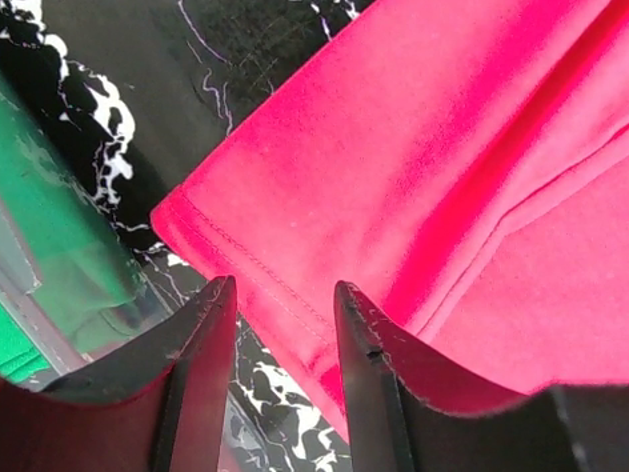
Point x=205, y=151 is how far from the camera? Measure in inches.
Roughly 8.1 in
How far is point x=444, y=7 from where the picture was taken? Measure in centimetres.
Roughly 16.7 cm
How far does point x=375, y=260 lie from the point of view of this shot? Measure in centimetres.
Roughly 20.5 cm
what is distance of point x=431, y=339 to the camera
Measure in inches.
Roughly 8.6 in
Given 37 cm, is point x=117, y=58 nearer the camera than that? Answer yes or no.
Yes
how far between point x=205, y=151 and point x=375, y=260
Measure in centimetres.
Roughly 8.0 cm
